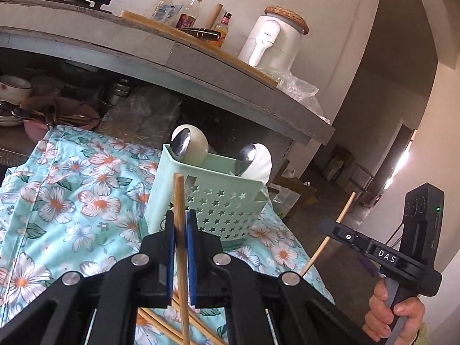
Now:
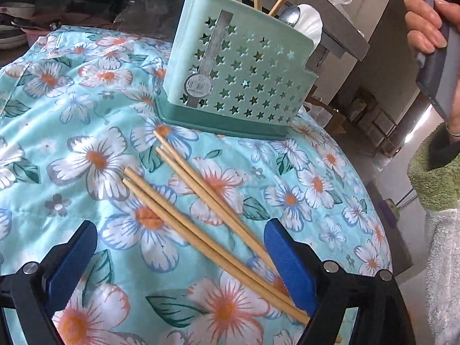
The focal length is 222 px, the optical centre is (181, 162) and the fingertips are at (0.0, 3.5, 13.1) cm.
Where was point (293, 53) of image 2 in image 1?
[244, 194]
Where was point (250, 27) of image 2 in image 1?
[209, 184]
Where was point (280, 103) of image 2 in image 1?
[234, 226]
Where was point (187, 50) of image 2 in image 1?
[162, 202]
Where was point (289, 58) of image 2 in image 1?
[241, 198]
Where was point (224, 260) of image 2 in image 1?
[185, 343]
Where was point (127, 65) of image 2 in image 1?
[116, 192]
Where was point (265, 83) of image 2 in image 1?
[221, 217]
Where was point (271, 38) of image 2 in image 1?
[225, 189]
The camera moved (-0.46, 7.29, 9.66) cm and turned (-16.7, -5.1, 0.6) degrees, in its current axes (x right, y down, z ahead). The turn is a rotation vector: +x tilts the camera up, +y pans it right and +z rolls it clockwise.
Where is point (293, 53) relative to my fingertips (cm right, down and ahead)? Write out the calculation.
Same point in image 1: (244, 194)
Lens distortion: too large to triangulate
Depth by eye ≈ 19.2 cm
Right of the camera ≈ 11.8 cm
Down from the camera ≈ -11.5 cm
Offset = (right, down, depth) − fingertips = (11.8, -11.5, 19.2) − (0.0, 3.5, 13.1) = (11.8, -15.0, 6.1) cm
Would the fingertips close on that exact spot? no
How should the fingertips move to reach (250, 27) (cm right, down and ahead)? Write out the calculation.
Same point in image 1: (209, 184)
Lens distortion: too large to triangulate
Depth by eye ≈ 16.9 cm
Right of the camera ≈ 6.3 cm
Down from the camera ≈ -12.4 cm
Offset = (right, down, depth) − fingertips = (6.3, -12.4, 16.9) − (0.0, 3.5, 13.1) = (6.3, -15.9, 3.8) cm
Would the fingertips close on that exact spot? no
